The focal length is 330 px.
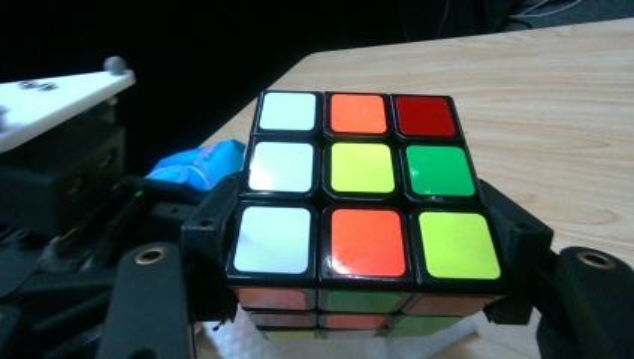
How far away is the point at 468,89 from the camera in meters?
0.341

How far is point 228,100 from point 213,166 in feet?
2.149

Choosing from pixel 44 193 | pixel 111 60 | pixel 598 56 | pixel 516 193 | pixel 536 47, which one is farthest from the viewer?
pixel 536 47

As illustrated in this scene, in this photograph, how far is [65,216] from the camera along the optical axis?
0.110 metres

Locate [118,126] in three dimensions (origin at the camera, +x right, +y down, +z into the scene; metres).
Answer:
(-0.078, -0.022, 0.128)

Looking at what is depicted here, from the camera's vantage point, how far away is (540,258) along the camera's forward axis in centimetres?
6.9

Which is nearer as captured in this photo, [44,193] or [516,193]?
[44,193]

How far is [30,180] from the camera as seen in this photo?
97mm

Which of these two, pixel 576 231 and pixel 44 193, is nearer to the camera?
pixel 44 193

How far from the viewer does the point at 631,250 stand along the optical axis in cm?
17.3

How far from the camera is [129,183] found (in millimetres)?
148

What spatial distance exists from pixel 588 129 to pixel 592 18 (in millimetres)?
1629

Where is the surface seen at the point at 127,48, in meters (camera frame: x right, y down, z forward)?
(-0.436, -0.306, 0.747)

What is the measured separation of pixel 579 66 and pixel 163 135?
816mm

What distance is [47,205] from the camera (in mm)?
102

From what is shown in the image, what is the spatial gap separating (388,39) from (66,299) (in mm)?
1443

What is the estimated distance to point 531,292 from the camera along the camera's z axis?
7.0 cm

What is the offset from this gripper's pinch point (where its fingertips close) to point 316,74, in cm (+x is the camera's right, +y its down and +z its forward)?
(-0.8, -19.4, 45.3)

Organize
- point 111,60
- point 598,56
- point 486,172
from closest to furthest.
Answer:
1. point 111,60
2. point 486,172
3. point 598,56

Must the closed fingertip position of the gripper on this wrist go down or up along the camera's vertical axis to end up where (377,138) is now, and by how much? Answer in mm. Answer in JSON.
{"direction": "up", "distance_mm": 18}

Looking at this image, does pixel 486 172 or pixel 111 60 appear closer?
pixel 111 60

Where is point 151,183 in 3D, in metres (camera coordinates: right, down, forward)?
(-0.077, 0.001, 0.152)

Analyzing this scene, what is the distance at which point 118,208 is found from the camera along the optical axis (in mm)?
138

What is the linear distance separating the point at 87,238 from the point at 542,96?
0.345m

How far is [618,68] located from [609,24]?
3.23 inches

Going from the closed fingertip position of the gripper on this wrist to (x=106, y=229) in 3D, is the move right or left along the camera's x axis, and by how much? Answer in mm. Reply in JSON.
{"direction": "left", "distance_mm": 92}

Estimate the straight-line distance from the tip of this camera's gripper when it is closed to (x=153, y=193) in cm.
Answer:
9.2
